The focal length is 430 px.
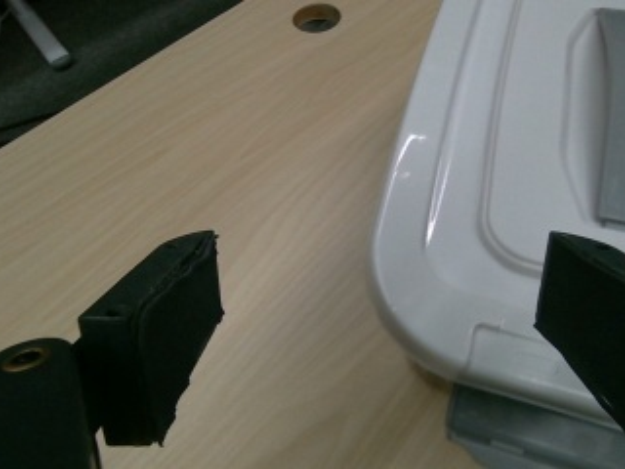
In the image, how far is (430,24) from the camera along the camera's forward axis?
40.9 centimetres

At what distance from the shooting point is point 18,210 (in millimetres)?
346

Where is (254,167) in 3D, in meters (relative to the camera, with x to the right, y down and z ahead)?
(-0.045, -0.053, 0.340)

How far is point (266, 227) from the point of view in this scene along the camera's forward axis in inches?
12.17

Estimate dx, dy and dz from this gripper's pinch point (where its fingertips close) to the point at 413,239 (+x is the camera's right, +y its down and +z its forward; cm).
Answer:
(1.7, -0.6, 3.3)

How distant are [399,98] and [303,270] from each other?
0.583 feet

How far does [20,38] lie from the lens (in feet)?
5.212

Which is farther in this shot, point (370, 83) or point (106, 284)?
point (370, 83)

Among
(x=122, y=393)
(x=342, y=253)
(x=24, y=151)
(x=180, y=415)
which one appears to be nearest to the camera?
(x=122, y=393)

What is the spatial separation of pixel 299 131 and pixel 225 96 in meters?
0.084

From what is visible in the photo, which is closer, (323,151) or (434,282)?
(434,282)

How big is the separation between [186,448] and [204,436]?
11mm

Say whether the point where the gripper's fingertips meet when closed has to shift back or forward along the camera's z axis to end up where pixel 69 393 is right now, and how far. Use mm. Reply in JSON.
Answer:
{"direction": "back", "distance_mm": 55}

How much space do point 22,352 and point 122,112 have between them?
0.371 m

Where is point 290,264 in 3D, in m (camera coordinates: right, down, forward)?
(-0.015, 0.021, 0.291)

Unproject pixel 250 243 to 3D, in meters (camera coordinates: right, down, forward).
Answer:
(-0.043, 0.006, 0.304)

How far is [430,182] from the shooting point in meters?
0.155

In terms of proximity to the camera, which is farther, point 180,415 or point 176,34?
point 176,34

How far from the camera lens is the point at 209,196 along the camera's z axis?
33.0 cm

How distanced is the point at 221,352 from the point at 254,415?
0.143ft

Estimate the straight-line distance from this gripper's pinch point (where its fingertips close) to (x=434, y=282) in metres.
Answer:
0.037

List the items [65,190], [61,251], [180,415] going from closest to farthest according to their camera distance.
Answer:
[180,415]
[61,251]
[65,190]

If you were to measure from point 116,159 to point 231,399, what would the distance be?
22.6 cm

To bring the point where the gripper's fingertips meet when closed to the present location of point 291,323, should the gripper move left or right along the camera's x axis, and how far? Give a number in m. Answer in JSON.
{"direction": "left", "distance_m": 0.030}

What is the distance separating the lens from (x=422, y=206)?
15.1 centimetres

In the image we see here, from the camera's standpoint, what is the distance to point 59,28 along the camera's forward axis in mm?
1605

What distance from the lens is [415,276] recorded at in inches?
5.50
